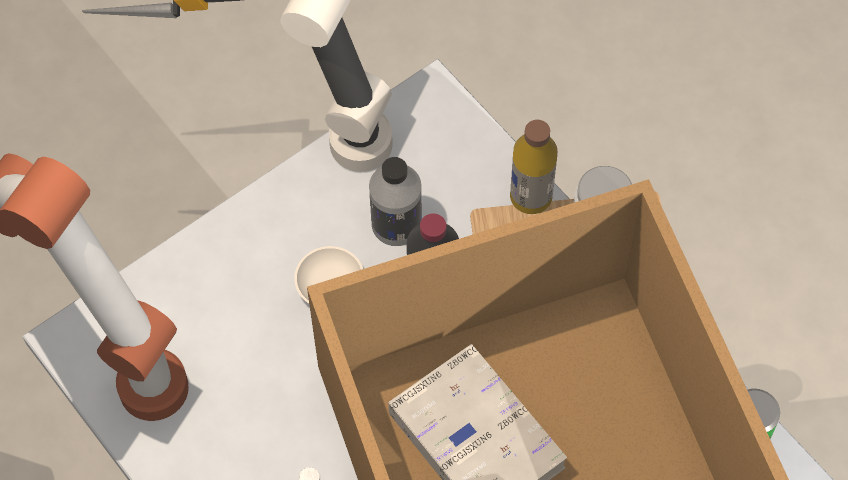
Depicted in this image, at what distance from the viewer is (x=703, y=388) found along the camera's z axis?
6.683 feet

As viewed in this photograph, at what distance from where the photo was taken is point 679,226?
3243mm

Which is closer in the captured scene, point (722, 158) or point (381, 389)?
point (381, 389)

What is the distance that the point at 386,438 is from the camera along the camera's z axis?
2136 millimetres

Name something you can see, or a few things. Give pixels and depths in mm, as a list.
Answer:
- book [474,425]: 2105 mm

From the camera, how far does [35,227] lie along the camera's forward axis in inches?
70.38

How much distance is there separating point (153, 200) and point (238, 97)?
258mm

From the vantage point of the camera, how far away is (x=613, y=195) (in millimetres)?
2035

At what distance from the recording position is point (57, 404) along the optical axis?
121.83 inches

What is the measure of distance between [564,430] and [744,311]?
1.103m

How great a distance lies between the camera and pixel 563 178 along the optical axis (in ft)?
10.791

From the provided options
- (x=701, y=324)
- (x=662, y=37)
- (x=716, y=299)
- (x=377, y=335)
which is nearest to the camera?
(x=701, y=324)

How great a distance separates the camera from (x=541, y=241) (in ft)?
6.747

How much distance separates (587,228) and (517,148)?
0.535 ft

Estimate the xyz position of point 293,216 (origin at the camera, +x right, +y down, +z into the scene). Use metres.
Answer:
(-0.162, -0.029, 2.277)

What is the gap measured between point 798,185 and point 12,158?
1.705 meters

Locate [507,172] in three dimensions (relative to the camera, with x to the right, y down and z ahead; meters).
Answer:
(0.105, -0.085, 2.304)

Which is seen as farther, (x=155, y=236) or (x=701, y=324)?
(x=155, y=236)
